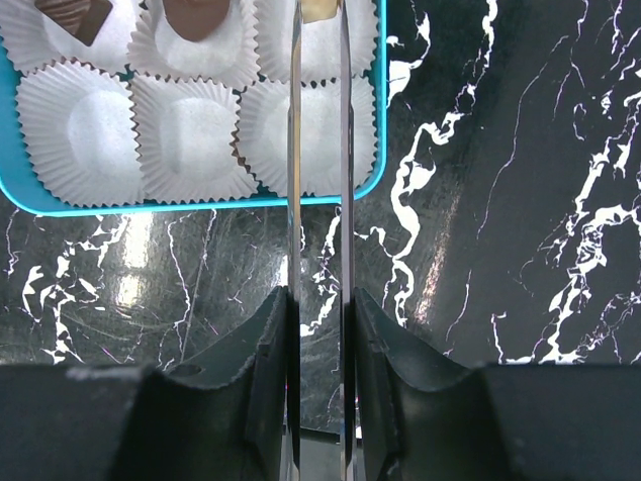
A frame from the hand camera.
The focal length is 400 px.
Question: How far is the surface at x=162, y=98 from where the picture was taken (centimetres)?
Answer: 21.2 centimetres

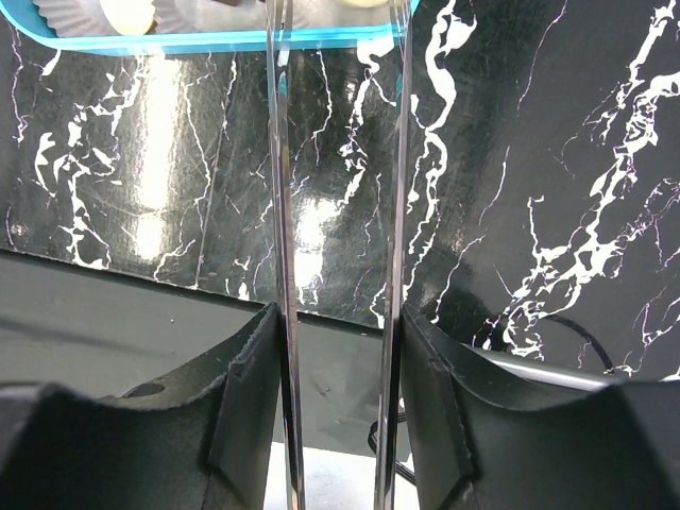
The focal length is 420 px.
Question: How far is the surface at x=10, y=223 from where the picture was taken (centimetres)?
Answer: 26.9 centimetres

